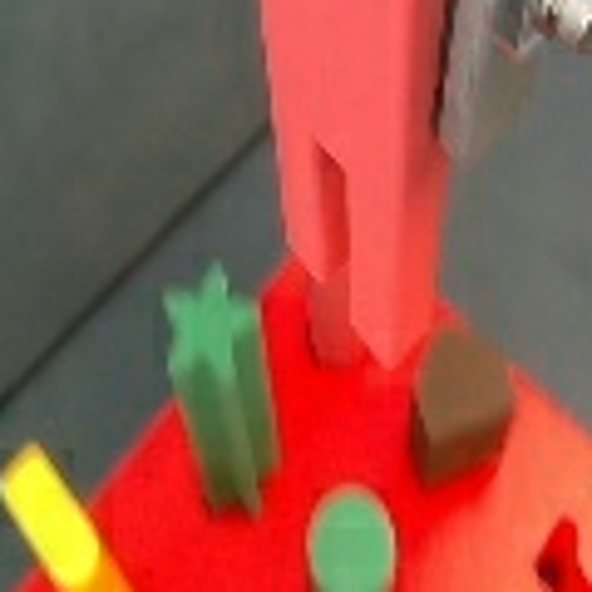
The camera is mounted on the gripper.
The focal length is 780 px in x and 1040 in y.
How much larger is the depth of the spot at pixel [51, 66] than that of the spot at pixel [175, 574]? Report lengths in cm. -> Around 8.5 centimetres
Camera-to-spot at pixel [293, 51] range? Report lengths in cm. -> Around 15.1 centimetres
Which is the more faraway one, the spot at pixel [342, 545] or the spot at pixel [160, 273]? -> The spot at pixel [160, 273]
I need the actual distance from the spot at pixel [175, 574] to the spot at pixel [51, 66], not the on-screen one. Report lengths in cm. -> Around 22.3 centimetres
